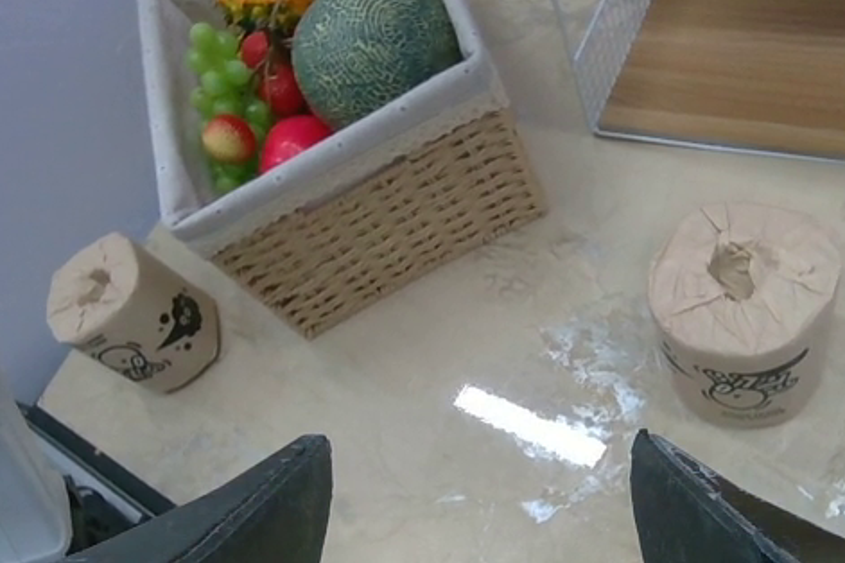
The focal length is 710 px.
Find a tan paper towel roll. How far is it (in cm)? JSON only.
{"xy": [743, 280], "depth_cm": 40.1}
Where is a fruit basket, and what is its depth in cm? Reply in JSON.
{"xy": [420, 181], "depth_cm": 52.6}
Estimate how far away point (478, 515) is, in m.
0.520
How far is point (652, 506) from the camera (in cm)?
13.1
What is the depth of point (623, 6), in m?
0.617
